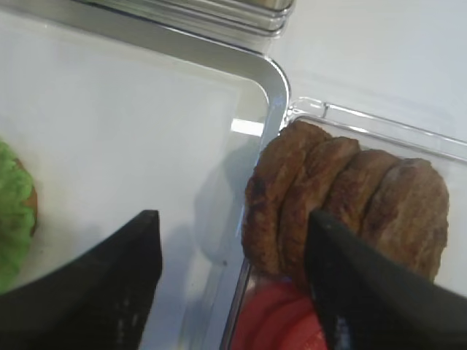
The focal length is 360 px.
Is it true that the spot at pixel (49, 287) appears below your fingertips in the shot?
Yes.
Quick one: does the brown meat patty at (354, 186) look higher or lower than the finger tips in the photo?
Higher.
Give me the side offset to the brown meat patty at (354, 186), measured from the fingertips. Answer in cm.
Right: 6.1 cm.
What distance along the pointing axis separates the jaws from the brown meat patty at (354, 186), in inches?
2.4 in.
